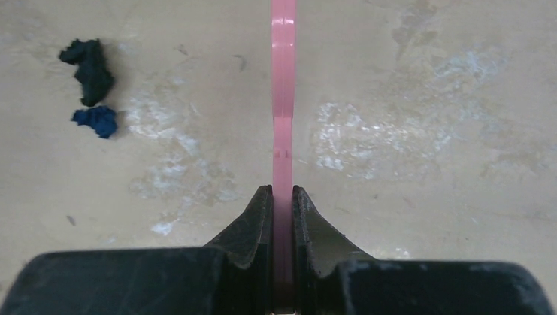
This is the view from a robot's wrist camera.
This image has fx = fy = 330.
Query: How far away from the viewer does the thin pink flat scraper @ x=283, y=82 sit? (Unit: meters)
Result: Its depth is about 0.131 meters.
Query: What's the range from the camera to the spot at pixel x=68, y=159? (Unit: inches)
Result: Its depth is about 15.2 inches.
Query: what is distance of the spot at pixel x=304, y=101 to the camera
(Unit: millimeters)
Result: I'd say 361 millimeters.
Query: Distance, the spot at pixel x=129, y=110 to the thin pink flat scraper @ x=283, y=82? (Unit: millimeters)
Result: 304 millimeters
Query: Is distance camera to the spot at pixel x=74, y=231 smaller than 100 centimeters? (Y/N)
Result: Y
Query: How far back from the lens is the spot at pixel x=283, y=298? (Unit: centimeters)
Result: Its depth is about 10.3 centimeters.
